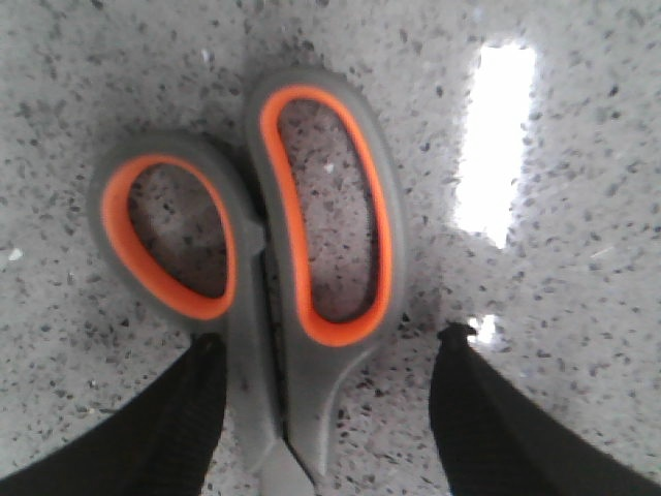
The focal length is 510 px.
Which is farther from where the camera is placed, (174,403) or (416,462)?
(416,462)

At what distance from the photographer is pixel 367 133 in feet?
0.395

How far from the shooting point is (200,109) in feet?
0.424

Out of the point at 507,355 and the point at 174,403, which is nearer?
the point at 174,403

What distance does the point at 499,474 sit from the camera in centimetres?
7.9

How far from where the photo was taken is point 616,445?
0.136m

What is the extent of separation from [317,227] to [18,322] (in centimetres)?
8.8

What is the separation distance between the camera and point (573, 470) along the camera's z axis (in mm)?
68

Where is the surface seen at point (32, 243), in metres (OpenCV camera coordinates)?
(-0.081, 0.004, 0.139)

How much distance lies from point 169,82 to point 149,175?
0.024 m

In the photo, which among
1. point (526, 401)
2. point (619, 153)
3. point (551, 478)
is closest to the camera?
point (551, 478)

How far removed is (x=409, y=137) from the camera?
4.96 inches

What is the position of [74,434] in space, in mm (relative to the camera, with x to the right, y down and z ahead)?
(-74, 60, 148)

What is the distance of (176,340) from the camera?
0.141 meters

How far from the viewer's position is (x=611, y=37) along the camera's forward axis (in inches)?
4.66

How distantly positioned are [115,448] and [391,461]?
0.094m

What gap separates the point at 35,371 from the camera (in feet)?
0.477

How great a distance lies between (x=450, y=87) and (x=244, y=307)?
0.245 ft

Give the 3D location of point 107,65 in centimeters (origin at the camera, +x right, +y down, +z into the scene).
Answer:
(-5.6, -4.0, 12.8)

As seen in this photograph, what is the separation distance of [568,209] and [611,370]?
0.145 ft

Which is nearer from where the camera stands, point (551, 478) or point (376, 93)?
point (551, 478)

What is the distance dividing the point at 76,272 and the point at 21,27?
0.064 m

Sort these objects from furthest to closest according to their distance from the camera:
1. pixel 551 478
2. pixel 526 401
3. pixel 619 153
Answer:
pixel 619 153 → pixel 526 401 → pixel 551 478
